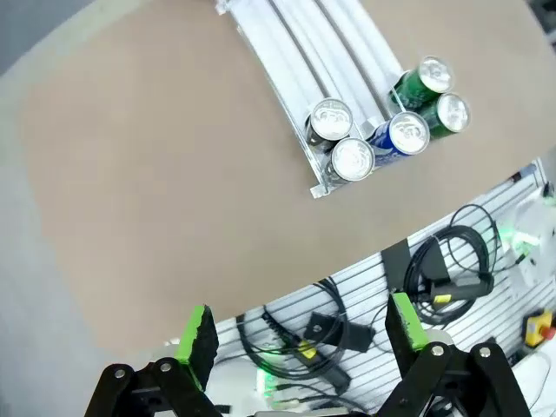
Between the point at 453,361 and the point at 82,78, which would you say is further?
the point at 82,78

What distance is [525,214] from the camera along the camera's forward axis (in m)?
0.601

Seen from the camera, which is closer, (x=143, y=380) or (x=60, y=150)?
(x=143, y=380)

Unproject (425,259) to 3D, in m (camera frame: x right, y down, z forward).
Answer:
(0.318, 0.102, 0.622)

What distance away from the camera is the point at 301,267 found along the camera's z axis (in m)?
0.493

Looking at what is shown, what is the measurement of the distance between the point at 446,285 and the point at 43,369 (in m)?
1.790

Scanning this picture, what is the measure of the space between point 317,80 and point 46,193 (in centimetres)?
53.8

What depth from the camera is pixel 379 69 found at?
46.5 centimetres

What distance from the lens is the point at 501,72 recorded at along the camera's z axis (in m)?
0.469

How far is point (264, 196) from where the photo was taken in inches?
19.16

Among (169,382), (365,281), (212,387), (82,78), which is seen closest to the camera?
(169,382)

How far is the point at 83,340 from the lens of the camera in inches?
44.18

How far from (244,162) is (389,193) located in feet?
0.774

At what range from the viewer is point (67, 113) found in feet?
1.576

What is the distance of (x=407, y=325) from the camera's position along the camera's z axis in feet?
0.358

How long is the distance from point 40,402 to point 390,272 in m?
2.054

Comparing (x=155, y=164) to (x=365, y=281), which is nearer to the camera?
(x=155, y=164)

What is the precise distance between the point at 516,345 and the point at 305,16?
95.8 centimetres

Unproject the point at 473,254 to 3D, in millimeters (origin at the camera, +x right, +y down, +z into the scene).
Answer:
(463, 101, 639)

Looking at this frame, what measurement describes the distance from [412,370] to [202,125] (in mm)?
467

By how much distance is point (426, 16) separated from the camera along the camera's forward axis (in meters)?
0.465

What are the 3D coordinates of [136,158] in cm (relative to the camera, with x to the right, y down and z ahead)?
(-23.5, -8.9, 48.4)

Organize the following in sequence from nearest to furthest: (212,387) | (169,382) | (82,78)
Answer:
1. (169,382)
2. (82,78)
3. (212,387)
